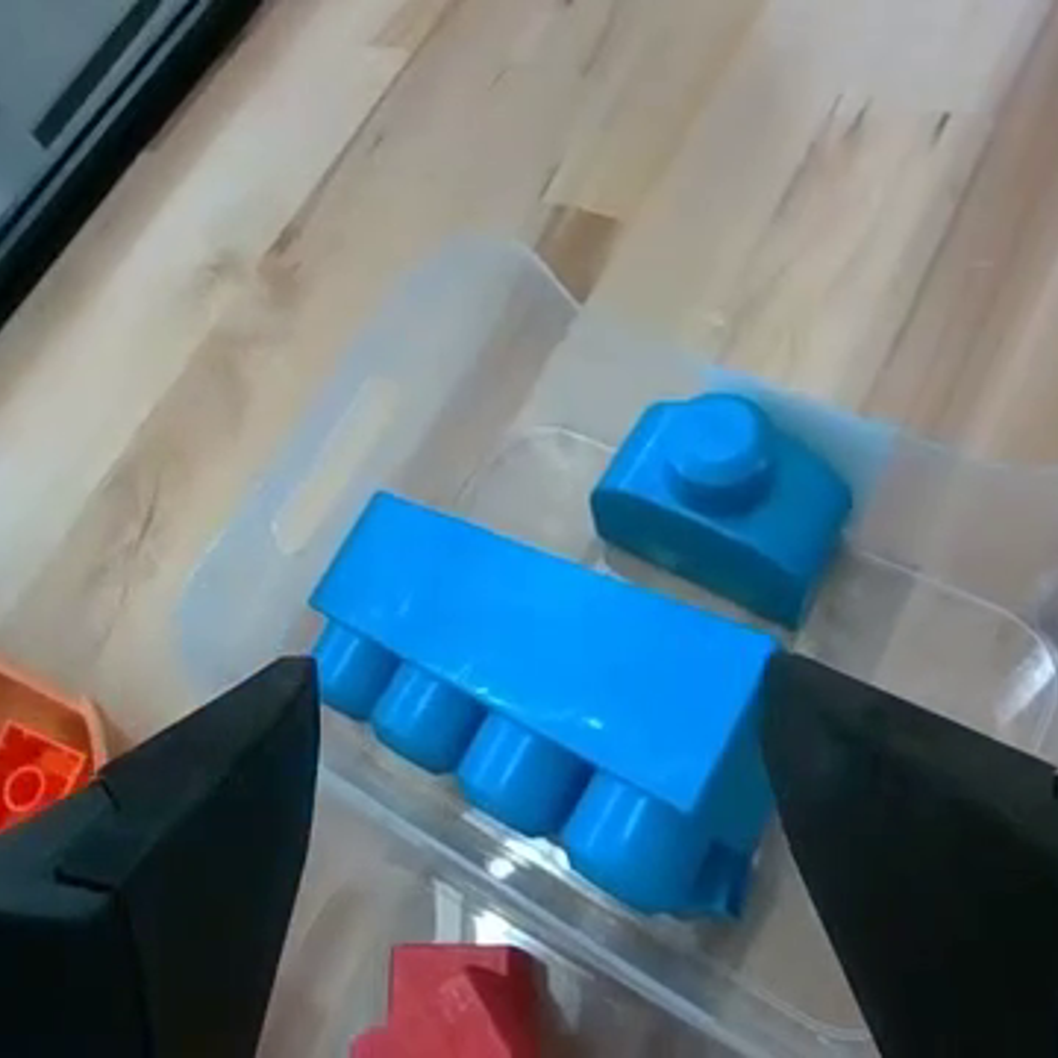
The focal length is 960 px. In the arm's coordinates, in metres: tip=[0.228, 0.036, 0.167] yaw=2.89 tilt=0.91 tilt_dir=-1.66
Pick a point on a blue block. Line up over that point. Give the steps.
Blue block: pixel (718, 501)
Where the gripper would land: (599, 871)
Offset right in the image ≈ 0.036 m
Offset up in the image ≈ 0.088 m
Image right, in the arm's axes = (cos(yaw), sin(yaw)) = (cos(2.89), sin(2.89)) = (-0.969, 0.249)
Image up, in the arm's axes = (-sin(yaw), cos(yaw)) = (-0.249, -0.969)
Move = offset right * image right + offset up * image up = 0.036 * (-0.969, 0.249) + 0.088 * (-0.249, -0.969) = (-0.057, -0.076) m
Goal = tip + move = (0.228, 0.036) + (-0.057, -0.076) = (0.171, -0.040) m
Length of the move = sqrt((-0.057)^2 + (-0.076)^2) = 0.095 m
Lined up before the move (within 0.02 m)? 0.095 >= 0.02, so no
